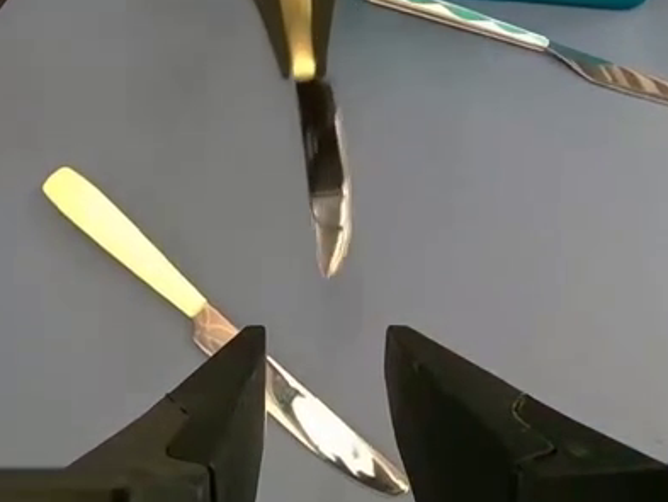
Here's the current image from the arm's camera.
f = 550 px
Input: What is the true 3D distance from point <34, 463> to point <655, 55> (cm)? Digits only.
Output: 39.0
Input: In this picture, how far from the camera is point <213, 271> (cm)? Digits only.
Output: 25.0
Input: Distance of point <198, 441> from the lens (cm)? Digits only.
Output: 6.2
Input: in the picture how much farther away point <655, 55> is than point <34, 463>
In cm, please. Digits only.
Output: 15.0
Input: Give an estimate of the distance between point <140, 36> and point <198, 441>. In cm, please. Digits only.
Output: 35.0
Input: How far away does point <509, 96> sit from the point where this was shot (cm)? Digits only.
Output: 32.4
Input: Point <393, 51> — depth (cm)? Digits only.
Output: 34.6
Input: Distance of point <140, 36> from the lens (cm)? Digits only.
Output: 35.3
